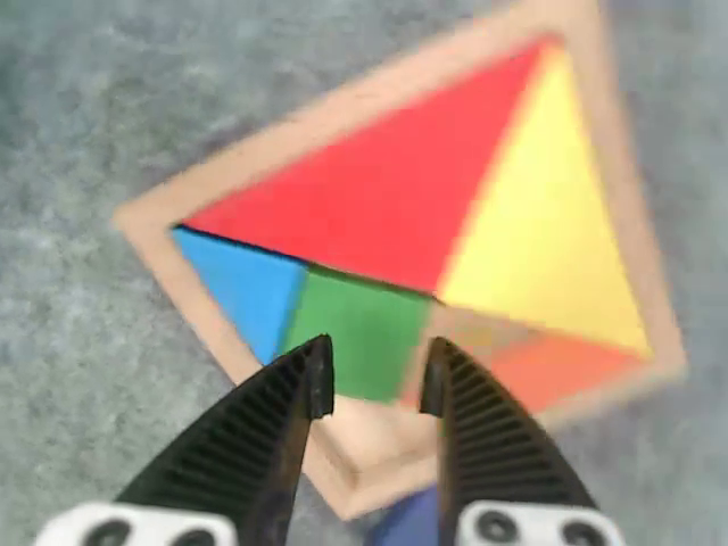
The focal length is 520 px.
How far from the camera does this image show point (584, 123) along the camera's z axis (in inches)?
5.33

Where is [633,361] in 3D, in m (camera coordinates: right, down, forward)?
(0.087, 0.030, 0.164)

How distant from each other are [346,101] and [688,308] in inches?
5.05

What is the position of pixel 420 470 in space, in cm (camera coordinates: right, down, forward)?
(2.0, 6.7, 16.9)

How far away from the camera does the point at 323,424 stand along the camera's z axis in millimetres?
164

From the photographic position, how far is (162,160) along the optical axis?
13.4 centimetres

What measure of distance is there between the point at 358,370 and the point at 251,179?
6.5 centimetres

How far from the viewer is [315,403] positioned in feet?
0.37

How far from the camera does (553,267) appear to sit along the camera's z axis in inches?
5.87

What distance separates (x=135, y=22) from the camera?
122 millimetres

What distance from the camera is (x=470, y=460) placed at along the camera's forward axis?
0.09 metres

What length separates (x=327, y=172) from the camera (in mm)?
132

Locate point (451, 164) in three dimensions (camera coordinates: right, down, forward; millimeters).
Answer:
(24, -27, 134)

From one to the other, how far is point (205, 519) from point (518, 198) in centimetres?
10.8

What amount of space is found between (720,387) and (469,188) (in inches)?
4.83

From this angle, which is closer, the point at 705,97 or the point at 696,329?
the point at 705,97

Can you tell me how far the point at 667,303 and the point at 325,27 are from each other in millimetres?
127

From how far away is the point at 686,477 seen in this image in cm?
19.4

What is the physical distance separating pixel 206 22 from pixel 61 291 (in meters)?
0.08

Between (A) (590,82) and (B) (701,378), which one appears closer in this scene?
(A) (590,82)

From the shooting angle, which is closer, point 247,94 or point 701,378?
point 247,94

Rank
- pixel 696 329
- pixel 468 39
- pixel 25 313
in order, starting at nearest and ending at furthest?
pixel 468 39 → pixel 25 313 → pixel 696 329

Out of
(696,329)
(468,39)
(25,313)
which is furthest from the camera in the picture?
(696,329)
